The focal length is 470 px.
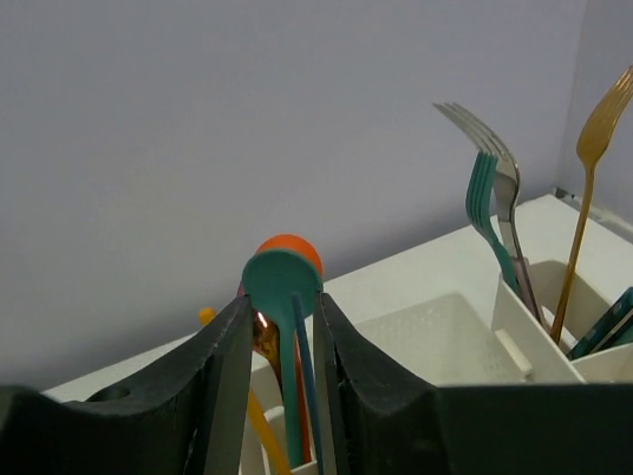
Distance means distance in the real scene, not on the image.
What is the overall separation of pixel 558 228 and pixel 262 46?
36.6 centimetres

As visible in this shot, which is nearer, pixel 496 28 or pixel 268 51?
pixel 268 51

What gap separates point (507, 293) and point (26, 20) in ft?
1.189

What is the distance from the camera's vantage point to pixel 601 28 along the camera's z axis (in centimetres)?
47.6

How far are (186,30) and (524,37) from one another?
0.334 meters

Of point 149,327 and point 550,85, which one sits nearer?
point 149,327

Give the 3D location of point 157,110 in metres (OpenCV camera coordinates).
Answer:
(-0.131, -0.104, 0.379)

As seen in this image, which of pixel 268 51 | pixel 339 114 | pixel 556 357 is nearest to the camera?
pixel 556 357

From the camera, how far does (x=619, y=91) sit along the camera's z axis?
25.7 cm

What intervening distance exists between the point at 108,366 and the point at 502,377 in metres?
0.369

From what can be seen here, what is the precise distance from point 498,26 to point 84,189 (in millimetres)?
413

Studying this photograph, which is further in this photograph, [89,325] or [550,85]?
[550,85]

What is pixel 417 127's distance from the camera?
482 millimetres

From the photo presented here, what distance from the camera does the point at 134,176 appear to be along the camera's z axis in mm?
399

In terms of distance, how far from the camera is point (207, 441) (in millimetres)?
77

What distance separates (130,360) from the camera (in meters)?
0.460

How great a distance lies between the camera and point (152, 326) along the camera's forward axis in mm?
487

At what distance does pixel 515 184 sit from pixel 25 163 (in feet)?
1.166

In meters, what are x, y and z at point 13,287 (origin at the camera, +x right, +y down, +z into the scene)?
(-0.275, 0.046, 0.409)

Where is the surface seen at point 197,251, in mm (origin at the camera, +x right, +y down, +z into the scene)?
(-118, 14, 461)

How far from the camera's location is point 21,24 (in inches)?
12.42

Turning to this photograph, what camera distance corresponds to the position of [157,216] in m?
0.426

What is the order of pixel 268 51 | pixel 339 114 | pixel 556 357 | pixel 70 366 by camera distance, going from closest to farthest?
pixel 556 357 < pixel 268 51 < pixel 339 114 < pixel 70 366
